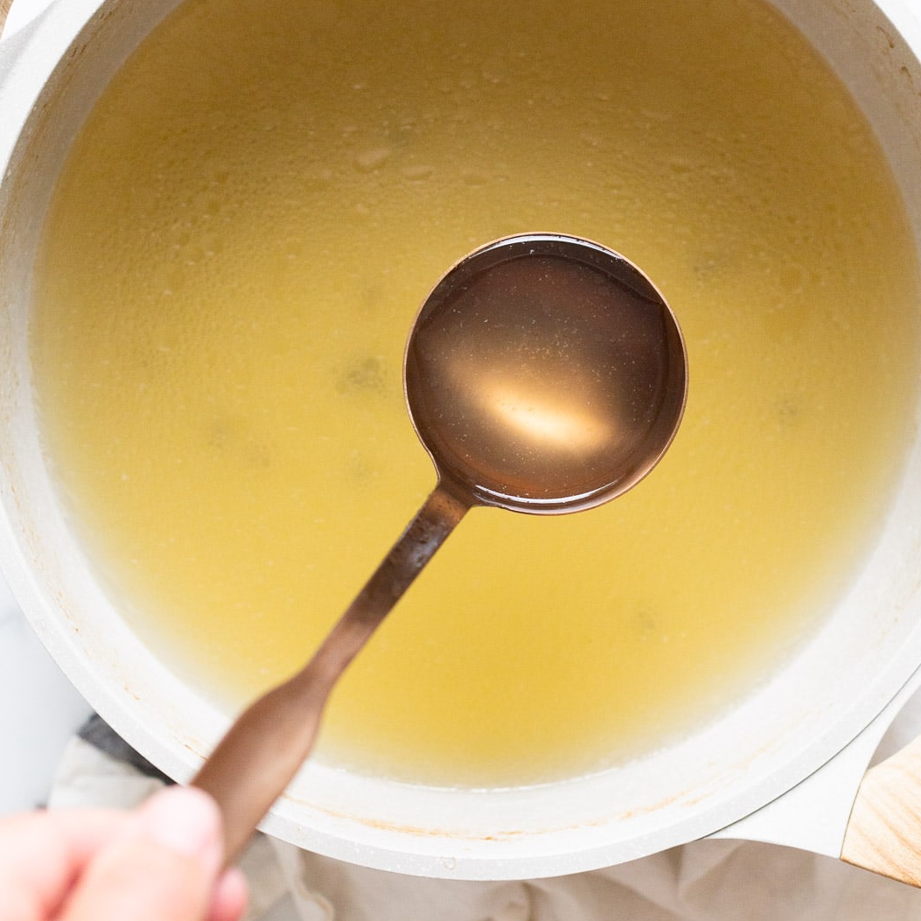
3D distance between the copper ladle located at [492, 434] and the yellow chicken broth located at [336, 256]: 7.8cm.
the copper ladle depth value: 43.2cm.
